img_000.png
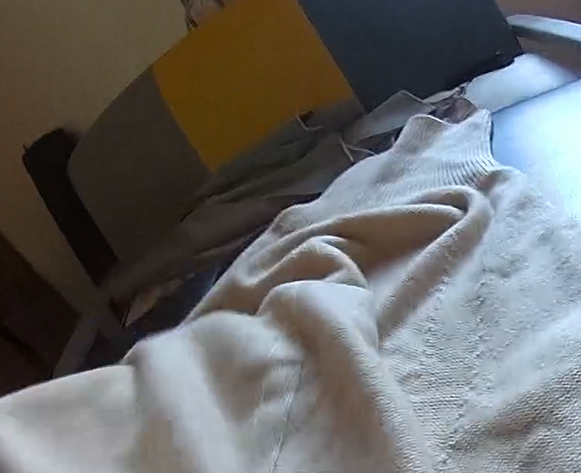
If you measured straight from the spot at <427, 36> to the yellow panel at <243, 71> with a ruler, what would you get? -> Approx. 39.3 centimeters.
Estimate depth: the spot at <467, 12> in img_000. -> Approx. 89.3 centimeters.
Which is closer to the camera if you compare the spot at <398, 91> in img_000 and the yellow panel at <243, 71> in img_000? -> The spot at <398, 91> in img_000.
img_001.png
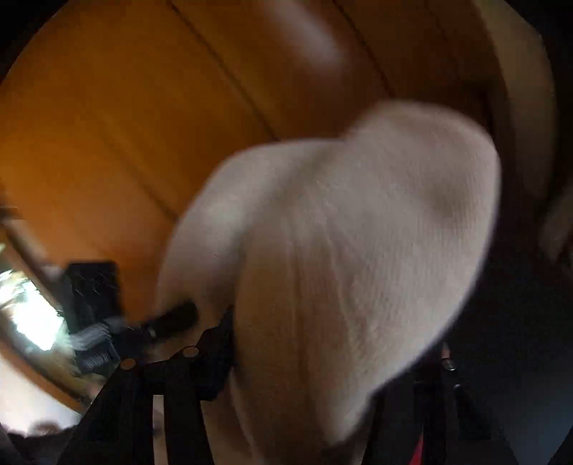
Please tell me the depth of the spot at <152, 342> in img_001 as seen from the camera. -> Approx. 12.1 centimeters.
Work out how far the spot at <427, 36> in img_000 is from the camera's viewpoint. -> Approx. 92.7 centimeters.
